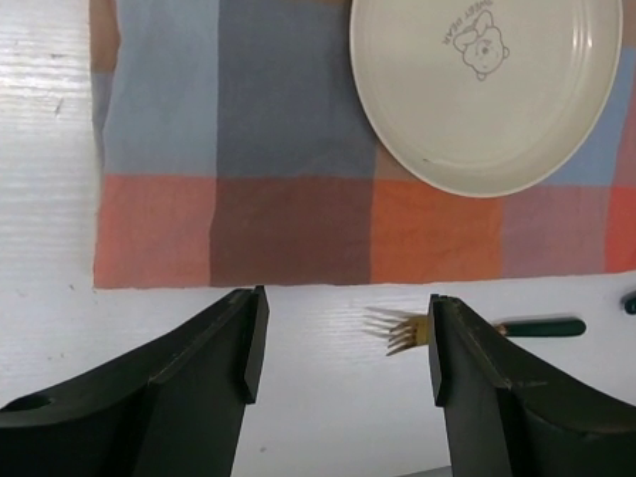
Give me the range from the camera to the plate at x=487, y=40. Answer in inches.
14.1 inches
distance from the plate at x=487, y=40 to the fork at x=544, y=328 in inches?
9.0 inches
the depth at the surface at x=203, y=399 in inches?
4.3 inches
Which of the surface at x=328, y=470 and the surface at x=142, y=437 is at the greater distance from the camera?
the surface at x=328, y=470
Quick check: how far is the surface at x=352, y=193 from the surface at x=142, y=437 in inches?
11.3 inches
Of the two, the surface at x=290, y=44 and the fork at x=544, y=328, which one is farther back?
the fork at x=544, y=328
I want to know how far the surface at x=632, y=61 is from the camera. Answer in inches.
15.4 inches
